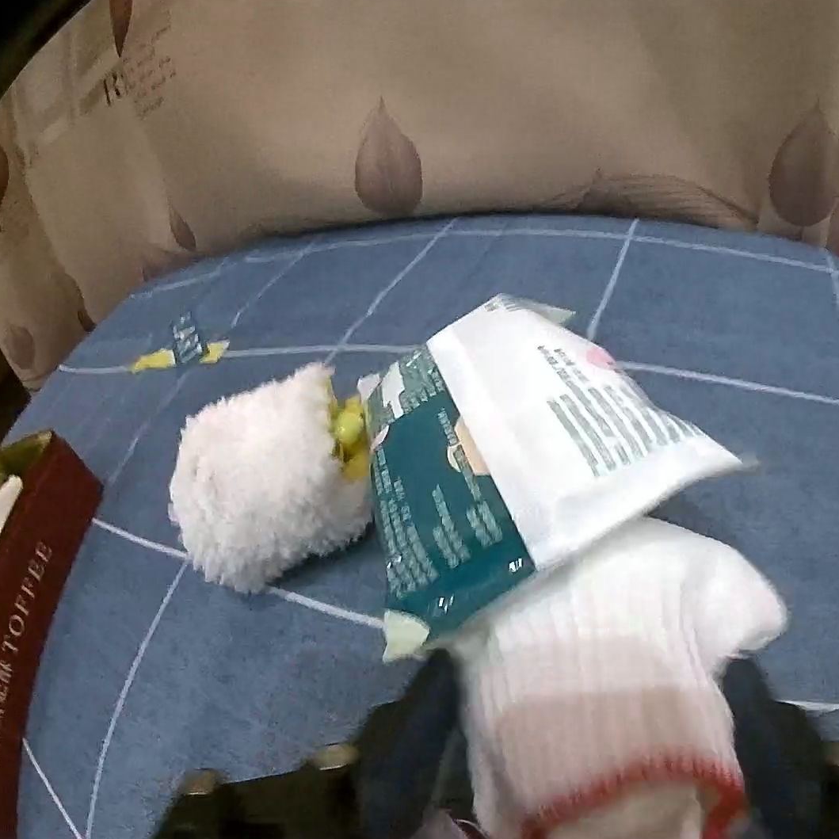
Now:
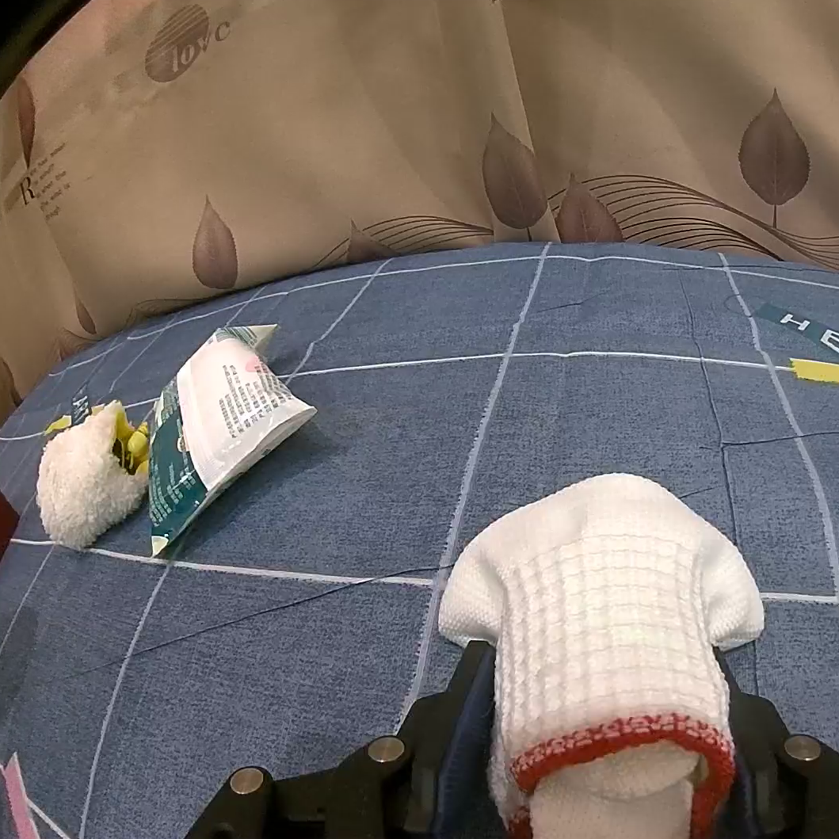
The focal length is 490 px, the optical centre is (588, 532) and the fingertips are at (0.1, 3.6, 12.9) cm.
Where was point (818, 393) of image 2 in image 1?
out of view
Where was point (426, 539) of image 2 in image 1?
out of view
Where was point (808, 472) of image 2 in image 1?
out of view
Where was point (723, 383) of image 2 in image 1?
out of view
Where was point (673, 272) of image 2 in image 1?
out of view
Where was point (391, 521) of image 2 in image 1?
out of view
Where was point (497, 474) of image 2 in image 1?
out of view
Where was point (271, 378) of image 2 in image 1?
[634, 383]
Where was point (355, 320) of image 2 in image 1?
[640, 297]
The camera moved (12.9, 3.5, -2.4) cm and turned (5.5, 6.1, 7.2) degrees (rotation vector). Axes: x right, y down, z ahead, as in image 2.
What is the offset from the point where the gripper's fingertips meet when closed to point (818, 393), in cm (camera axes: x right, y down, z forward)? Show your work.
Match in image 1: out of view, so can't triangulate
Depth by eye ≈ 19.8 cm
Right of the camera ≈ 10.5 cm
Down from the camera ≈ -6.3 cm
From the fingertips = (right, down, depth) - fingertips = (10.5, -6.3, 19.8) - (0.1, 3.6, 12.9) = (10.4, -9.9, 6.9) cm
Would closing now pinch that exact spot? no
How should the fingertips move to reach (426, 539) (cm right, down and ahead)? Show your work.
Match in image 1: out of view, so can't triangulate
Depth by eye ≈ 14.8 cm
Right of the camera ≈ -5.1 cm
Down from the camera ≈ 0.2 cm
From the fingertips = (right, down, depth) - fingertips = (-5.1, 0.2, 14.8) - (0.1, 3.6, 12.9) = (-5.2, -3.4, 1.9) cm
Would closing now pinch that exact spot? no
